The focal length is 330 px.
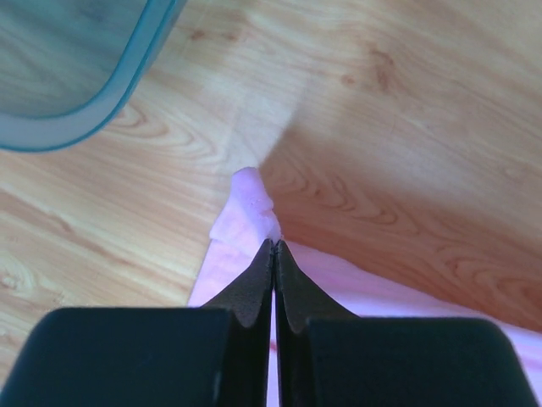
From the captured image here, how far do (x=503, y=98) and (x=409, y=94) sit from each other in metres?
0.05

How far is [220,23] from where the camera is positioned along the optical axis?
0.20m

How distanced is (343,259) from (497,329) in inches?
8.38

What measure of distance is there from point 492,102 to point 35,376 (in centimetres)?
22.9

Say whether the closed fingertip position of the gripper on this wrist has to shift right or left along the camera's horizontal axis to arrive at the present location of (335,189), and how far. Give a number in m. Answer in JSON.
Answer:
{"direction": "right", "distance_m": 0.041}

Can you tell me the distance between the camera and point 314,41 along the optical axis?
0.630ft

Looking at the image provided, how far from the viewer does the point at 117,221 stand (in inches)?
10.36

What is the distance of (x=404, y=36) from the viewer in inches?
7.23

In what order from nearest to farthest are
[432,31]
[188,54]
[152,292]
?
[432,31], [188,54], [152,292]

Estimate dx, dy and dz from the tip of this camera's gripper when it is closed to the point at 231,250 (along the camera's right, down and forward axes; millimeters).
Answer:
(-33, 14, 104)

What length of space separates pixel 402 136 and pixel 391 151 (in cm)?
1.1

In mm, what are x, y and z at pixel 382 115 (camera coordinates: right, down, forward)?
(65, -55, 201)

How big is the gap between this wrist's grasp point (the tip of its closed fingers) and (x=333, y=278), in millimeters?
103

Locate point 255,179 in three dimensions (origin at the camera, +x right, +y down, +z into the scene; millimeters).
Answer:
(-14, -17, 216)

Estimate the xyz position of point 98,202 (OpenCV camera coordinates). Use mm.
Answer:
(-141, -3, 259)

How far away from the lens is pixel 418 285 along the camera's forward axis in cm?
24.1

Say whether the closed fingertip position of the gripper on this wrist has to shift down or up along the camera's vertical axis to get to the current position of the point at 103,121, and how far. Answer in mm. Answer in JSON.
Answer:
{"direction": "up", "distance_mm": 58}

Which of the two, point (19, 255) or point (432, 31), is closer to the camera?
point (432, 31)

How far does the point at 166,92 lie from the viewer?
0.714ft

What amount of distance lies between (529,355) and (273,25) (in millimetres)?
286

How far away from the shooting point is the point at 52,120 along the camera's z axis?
154 mm

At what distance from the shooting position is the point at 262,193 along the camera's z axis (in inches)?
8.21

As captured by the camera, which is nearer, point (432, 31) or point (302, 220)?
point (432, 31)

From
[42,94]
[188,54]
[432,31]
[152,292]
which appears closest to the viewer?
[432,31]

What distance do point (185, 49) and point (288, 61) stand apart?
0.213ft

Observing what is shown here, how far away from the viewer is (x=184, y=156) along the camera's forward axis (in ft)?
0.76

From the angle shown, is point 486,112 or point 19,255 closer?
point 486,112
